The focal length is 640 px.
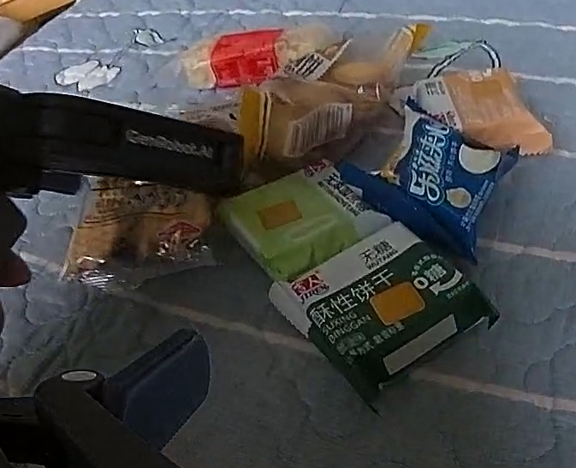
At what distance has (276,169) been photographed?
27.9 centimetres

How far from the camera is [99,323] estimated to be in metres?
0.253

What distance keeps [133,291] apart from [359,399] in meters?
0.110

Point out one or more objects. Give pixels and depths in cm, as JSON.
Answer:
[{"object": "orange packet", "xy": [491, 111], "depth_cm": 27.6}, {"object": "dark green packet", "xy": [397, 316], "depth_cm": 20.6}, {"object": "blue packet", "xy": [440, 188], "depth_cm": 24.6}, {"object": "red-banded packet", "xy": [247, 57], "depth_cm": 36.9}, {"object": "light green packet", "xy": [290, 226], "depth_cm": 24.6}, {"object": "blue quilted cloth", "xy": [568, 12], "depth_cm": 35.9}]

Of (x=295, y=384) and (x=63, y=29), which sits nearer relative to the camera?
(x=295, y=384)

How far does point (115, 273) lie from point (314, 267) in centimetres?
9.4

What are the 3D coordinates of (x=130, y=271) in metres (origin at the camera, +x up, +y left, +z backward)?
(-0.016, 0.069, -0.271)

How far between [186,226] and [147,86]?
162 millimetres

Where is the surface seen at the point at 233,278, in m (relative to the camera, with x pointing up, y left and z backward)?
(-0.017, 0.022, -0.255)

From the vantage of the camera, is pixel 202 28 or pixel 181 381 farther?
pixel 202 28

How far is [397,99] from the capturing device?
292mm

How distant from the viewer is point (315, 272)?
226mm

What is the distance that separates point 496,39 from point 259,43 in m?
0.141

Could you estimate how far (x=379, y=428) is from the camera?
0.192 meters

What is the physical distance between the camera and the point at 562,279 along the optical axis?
0.215m

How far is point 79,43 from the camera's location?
491 millimetres

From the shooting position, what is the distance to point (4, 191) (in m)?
0.191

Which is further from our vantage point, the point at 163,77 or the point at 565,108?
the point at 163,77
